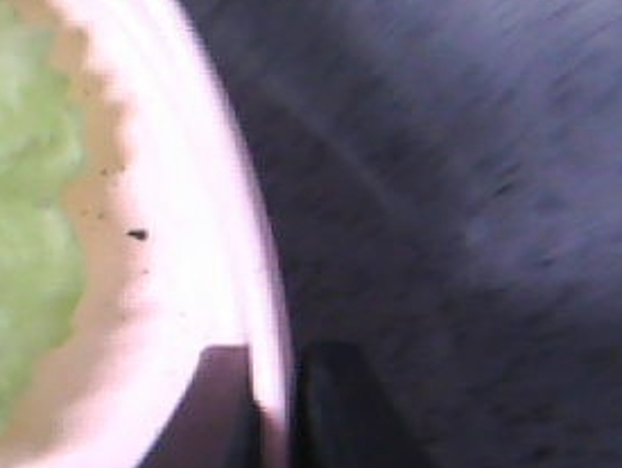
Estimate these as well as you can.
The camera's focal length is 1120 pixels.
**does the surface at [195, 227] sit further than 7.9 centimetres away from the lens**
Yes

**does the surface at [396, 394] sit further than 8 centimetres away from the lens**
Yes

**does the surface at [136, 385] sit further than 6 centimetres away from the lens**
Yes

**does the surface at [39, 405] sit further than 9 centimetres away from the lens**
Yes

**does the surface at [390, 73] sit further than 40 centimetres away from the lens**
No

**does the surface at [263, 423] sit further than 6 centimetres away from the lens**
Yes

